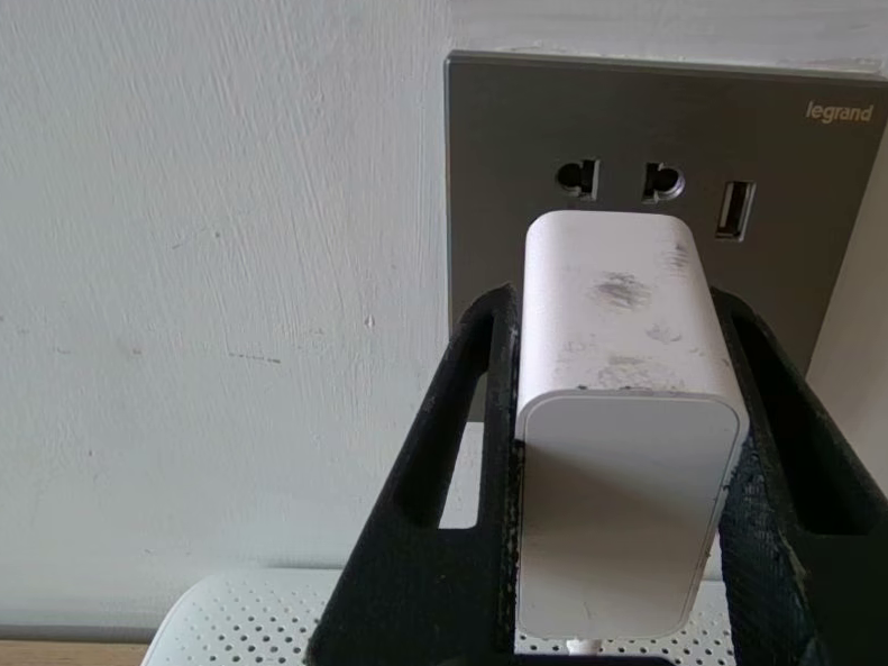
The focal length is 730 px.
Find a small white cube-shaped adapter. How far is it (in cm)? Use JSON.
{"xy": [619, 432], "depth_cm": 8.5}
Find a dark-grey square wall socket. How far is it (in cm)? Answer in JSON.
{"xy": [668, 130], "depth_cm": 13.7}
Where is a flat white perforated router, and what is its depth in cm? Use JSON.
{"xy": [230, 647], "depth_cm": 20.1}
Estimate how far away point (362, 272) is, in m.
0.165
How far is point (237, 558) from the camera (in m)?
0.221
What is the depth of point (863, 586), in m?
0.071
